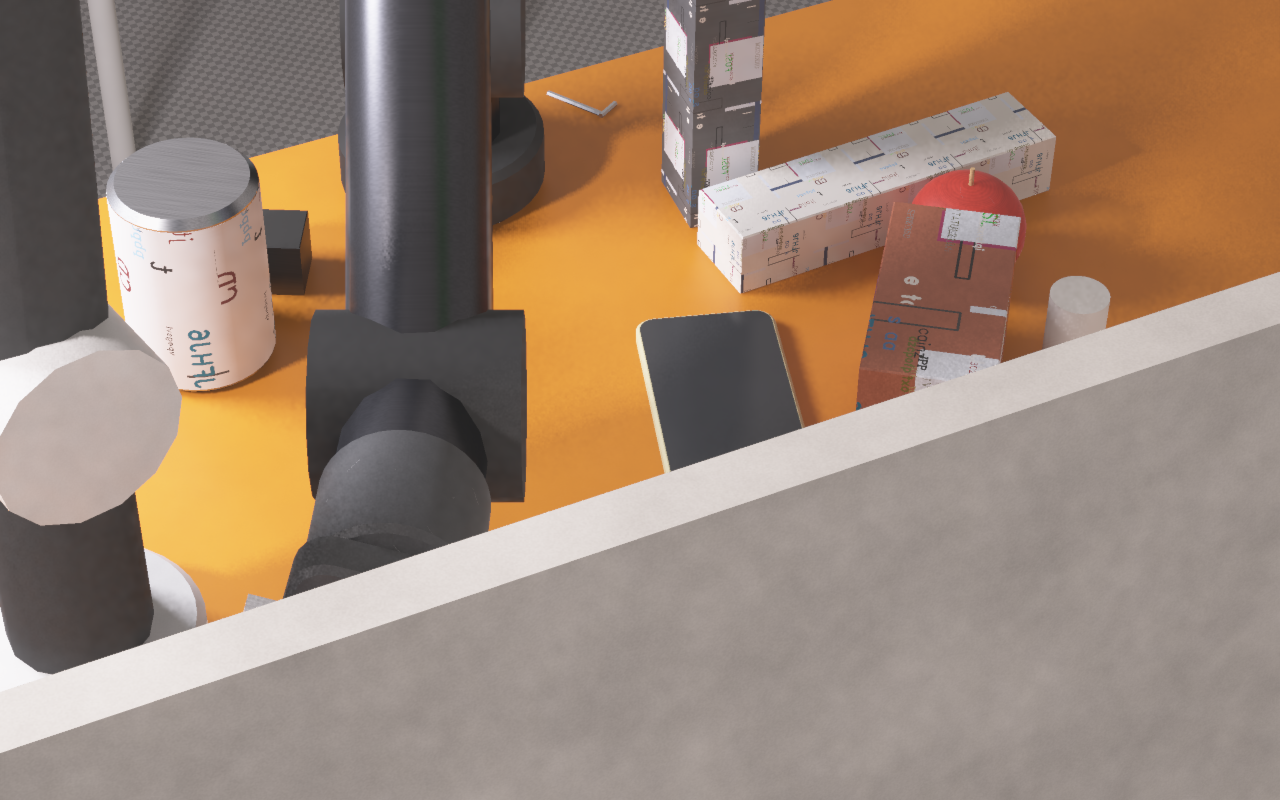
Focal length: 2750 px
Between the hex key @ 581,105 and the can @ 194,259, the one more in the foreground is the can.
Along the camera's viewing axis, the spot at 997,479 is 0.80 m out.
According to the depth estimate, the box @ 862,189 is 1.45 m from the camera.
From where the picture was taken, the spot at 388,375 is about 1.18 m away.
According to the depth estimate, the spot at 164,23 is 3.28 m from the camera.
